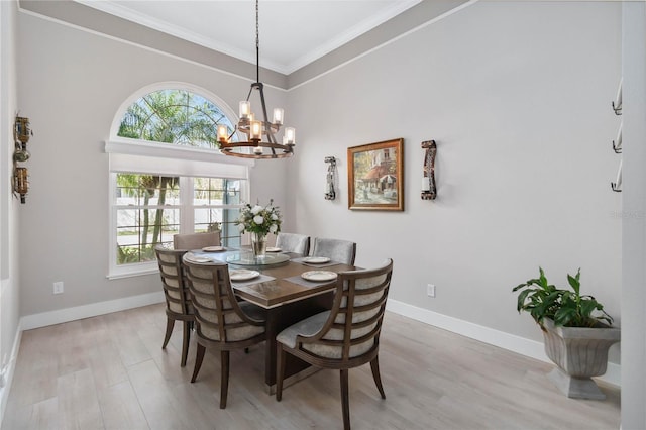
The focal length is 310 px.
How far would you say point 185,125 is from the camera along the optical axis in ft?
14.2

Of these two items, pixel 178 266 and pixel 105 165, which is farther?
pixel 105 165

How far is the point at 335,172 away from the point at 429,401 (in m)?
3.07

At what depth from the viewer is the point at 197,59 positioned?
430 cm

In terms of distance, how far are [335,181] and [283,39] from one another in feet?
6.94

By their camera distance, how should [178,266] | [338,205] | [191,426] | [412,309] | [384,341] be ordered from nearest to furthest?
1. [191,426]
2. [178,266]
3. [384,341]
4. [412,309]
5. [338,205]

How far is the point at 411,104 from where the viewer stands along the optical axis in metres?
3.54

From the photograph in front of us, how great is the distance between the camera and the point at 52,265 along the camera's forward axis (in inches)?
131

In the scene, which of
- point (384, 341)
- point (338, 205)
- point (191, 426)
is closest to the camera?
point (191, 426)

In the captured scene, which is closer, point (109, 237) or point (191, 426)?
point (191, 426)

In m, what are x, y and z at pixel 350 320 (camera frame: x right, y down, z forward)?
(0.16, 0.60, 1.76)

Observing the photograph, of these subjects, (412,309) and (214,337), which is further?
(412,309)

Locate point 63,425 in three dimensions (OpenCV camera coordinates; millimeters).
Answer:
(-1536, 1244, 1818)

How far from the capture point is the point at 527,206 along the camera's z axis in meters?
2.68

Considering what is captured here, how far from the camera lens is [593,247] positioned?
2365 millimetres

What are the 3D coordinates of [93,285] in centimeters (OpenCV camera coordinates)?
(-267, 81, 357)

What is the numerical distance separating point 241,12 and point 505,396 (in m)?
4.57

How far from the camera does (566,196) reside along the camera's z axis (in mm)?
2477

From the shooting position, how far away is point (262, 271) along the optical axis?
8.38ft

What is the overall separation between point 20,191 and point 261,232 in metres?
2.05

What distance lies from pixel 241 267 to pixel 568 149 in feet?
9.33

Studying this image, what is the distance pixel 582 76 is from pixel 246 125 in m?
2.71

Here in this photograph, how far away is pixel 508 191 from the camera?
279cm
